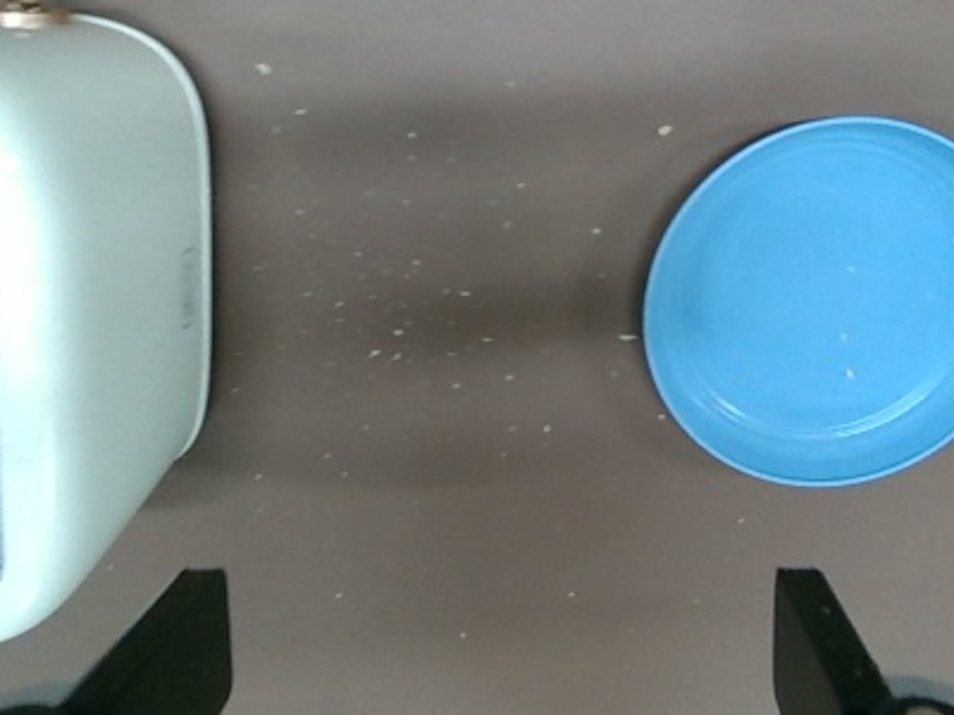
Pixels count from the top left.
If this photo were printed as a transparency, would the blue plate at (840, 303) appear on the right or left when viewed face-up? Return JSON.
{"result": "right"}

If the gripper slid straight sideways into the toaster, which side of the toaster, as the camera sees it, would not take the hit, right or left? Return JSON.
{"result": "left"}

